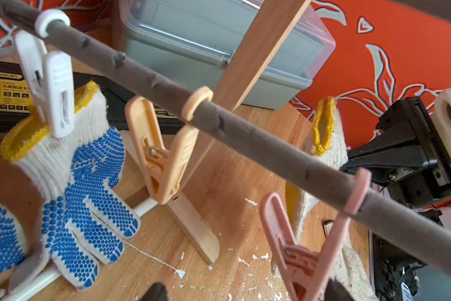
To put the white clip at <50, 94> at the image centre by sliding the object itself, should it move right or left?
Right.
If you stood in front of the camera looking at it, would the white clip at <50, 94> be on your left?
No.
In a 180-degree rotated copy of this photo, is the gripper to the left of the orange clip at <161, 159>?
Yes.
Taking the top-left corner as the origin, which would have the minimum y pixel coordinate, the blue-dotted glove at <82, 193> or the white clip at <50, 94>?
The white clip.
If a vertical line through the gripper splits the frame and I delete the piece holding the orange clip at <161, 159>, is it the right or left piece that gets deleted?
Left.
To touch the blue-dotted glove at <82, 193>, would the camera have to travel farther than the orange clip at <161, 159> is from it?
Yes.
